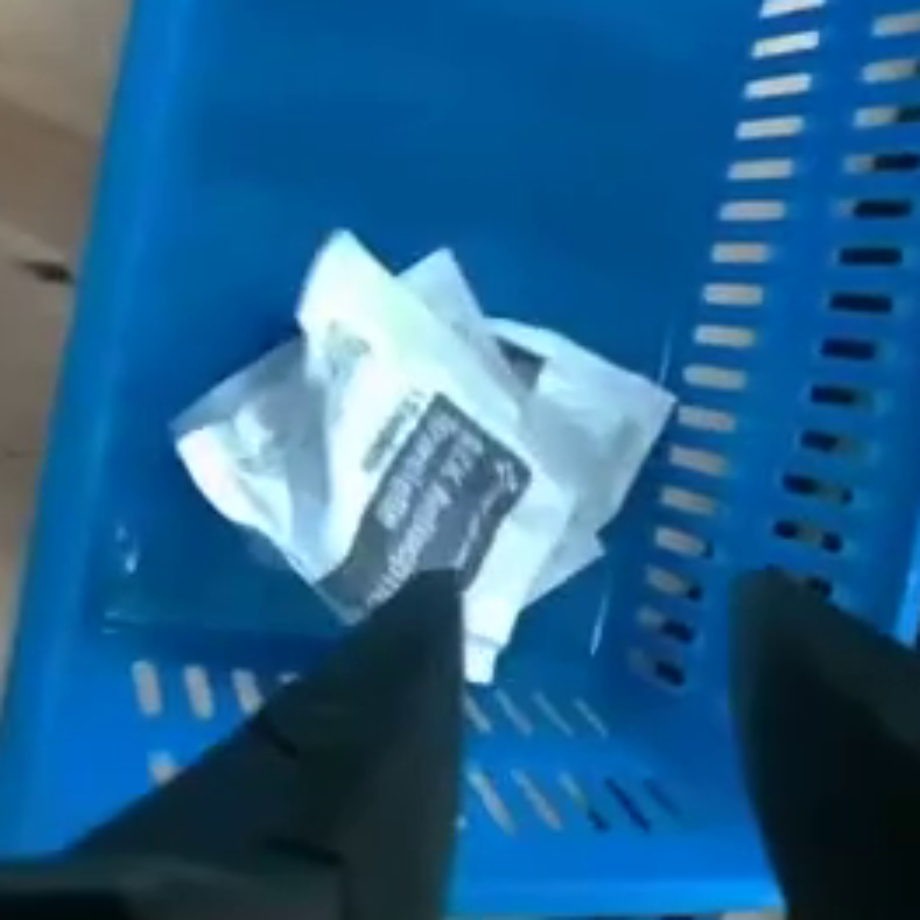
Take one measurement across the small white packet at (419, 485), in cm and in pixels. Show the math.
Physical span ≈ 5.2 cm
Endpoints: (267, 357), (534, 582)
Apparent span = √((534 − 267)² + (582 − 357)²) = 349 px
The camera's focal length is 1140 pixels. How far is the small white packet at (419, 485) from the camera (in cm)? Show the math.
Depth = focal length × physical span ÷ apparent span = 1140 × 5.2 ÷ 349 = 17.0 cm
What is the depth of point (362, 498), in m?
0.158
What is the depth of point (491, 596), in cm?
16.9
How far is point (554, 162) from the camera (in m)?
0.180
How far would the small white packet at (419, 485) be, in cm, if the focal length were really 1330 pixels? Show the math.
Depth = focal length × physical span ÷ apparent span = 1330 × 5.2 ÷ 349 = 19.8 cm
